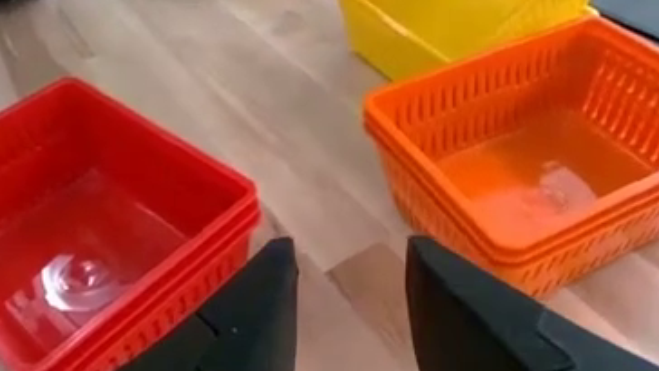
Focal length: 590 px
> In this image, is the red baskets @ (64, 241) less than 600 mm from the tips of the fingers? (Y/N)
Y
